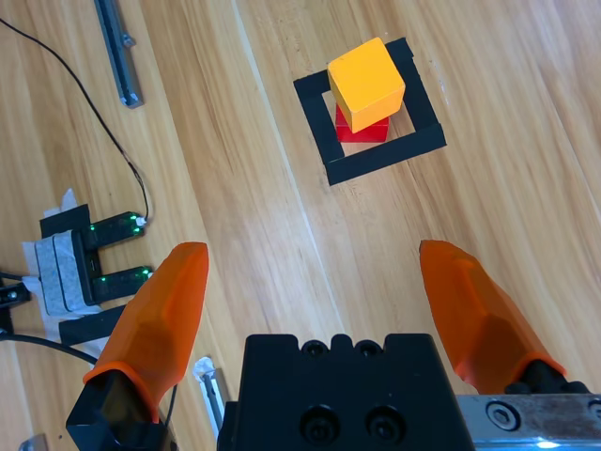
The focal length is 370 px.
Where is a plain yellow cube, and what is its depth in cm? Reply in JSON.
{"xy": [366, 80], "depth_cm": 23.8}
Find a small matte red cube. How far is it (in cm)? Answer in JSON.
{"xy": [377, 133], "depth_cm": 29.7}
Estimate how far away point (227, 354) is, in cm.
32.3
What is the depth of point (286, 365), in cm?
7.5
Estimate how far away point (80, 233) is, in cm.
33.7
